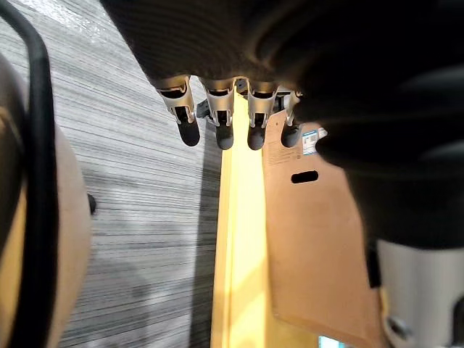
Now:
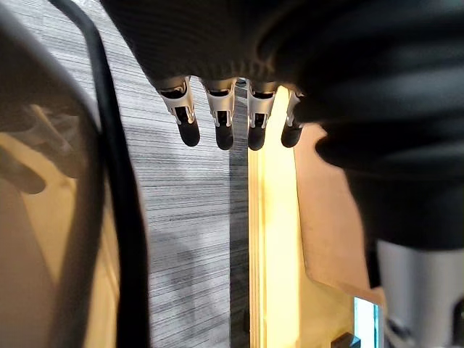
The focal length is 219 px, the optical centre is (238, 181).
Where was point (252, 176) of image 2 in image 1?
[223, 205]
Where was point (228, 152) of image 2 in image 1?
[200, 182]
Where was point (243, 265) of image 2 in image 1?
[206, 304]
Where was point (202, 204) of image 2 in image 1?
[168, 232]
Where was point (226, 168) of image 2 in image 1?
[197, 197]
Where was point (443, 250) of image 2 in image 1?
on the gripper
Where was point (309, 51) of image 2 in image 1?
on the gripper
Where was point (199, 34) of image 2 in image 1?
on the gripper
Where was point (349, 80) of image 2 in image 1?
on the gripper
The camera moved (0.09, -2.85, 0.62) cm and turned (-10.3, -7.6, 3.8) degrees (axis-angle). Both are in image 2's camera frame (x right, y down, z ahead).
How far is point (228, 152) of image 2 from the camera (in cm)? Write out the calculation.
Match in image 1: (200, 182)
Lens distortion: small
Corrected for the turn = (200, 182) rotated by (10.3, 7.6, -3.8) degrees = (228, 144)
Shift in y = 144 - 152 = -8 px, too small to triangulate
Estimated depth ≈ 73.8 cm
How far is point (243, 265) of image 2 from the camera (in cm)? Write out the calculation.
Match in image 1: (206, 304)
Lens distortion: small
Corrected for the turn = (206, 304) rotated by (10.3, 7.6, -3.8) degrees = (243, 256)
Shift in y = 256 - 265 = -9 px, too small to triangulate
Estimated depth ≈ 77.6 cm
